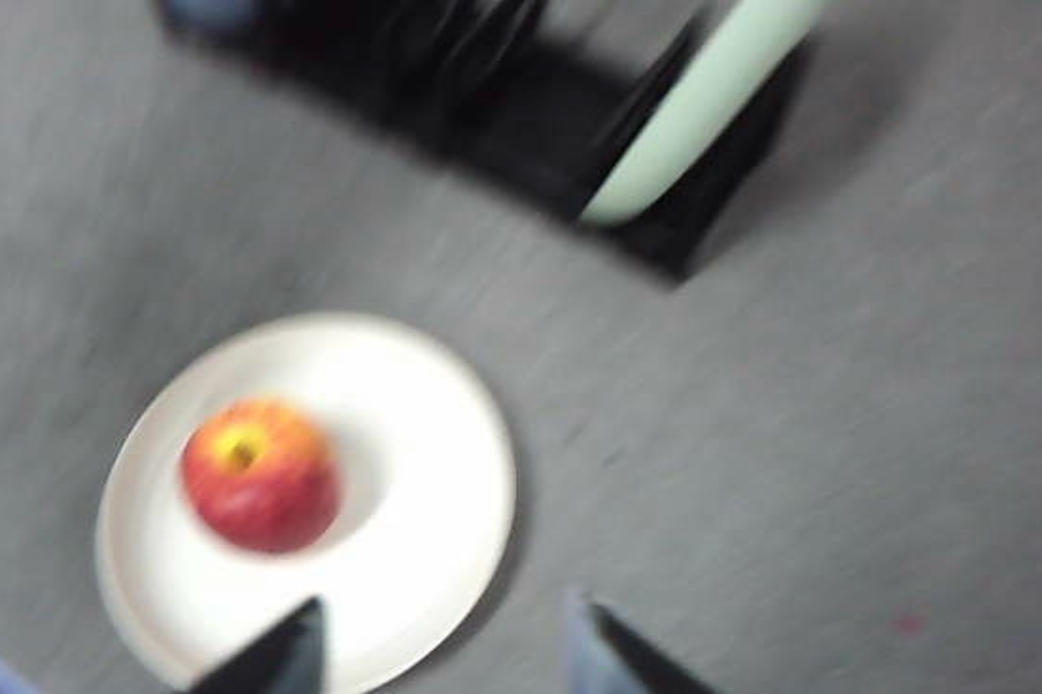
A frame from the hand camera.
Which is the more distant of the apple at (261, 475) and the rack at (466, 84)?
rack

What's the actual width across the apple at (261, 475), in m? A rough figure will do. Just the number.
0.07

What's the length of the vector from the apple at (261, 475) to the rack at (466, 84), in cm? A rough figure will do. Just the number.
28

